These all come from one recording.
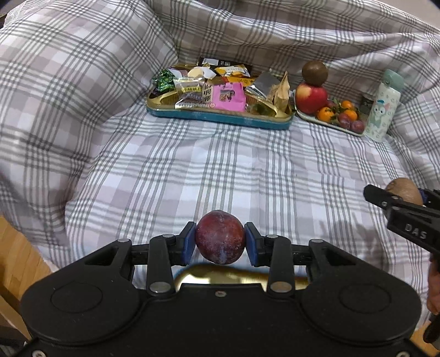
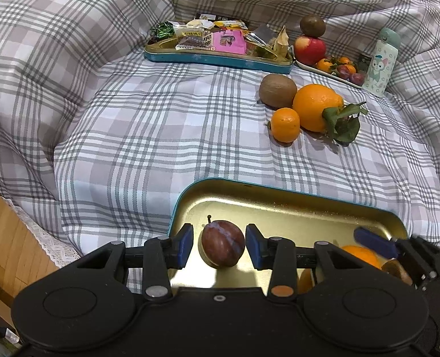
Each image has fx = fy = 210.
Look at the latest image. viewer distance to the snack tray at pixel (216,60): 35.6 cm
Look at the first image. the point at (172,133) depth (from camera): 36.3 cm
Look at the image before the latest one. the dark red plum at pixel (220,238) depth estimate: 12.7 cm
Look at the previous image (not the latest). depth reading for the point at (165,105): 37.0 cm
